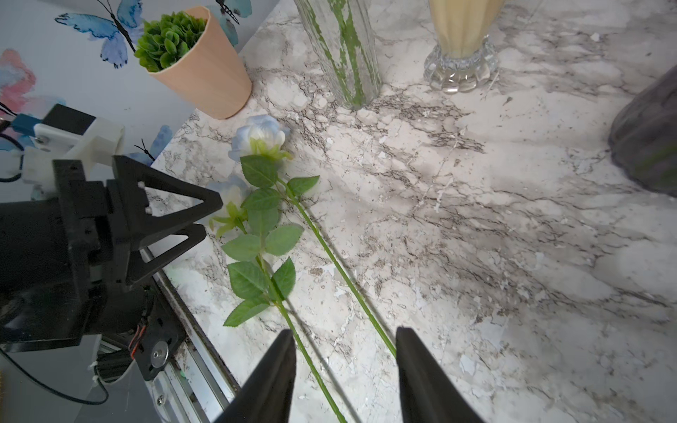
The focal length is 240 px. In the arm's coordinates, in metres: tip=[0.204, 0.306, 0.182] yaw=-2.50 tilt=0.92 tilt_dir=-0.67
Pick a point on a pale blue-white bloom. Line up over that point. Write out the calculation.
Pale blue-white bloom: at (264, 131)
Where the gripper would land: (394, 332)
Gap right in the image ≈ -0.155 m
Gap up in the image ≈ 0.238 m
Image right, in the arm's axes = (cos(yaw), sin(yaw)) = (cos(-2.50), sin(-2.50)) = (-0.801, -0.598)
Image up, in the arm's axes = (-sin(yaw), cos(yaw)) = (0.598, -0.801)
Move = gap right × image right + gap up × image up = -0.155 × (-0.801, -0.598) + 0.238 × (0.598, -0.801) = (0.266, -0.098) m
New position = tip + move = (0.204, 0.306) + (0.266, -0.098) = (0.470, 0.208) m
Distance to move = √(0.266² + (-0.098)²) = 0.283 m
Lined up before moving (within 0.02 m)? 0.283 ≥ 0.02, so no
